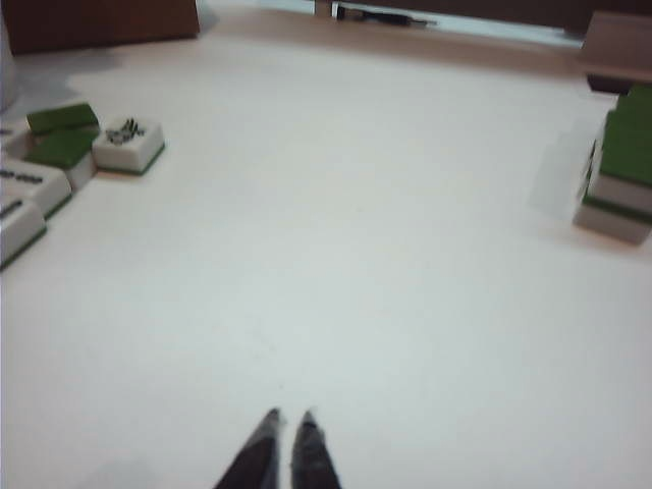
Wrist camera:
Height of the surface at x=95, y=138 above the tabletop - 20 millimetres.
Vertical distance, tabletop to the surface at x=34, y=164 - 18 millimetres.
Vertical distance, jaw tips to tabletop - 96 millimetres.
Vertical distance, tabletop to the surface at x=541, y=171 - 0 millimetres.
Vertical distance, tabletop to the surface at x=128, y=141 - 21 millimetres.
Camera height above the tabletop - 188 millimetres.
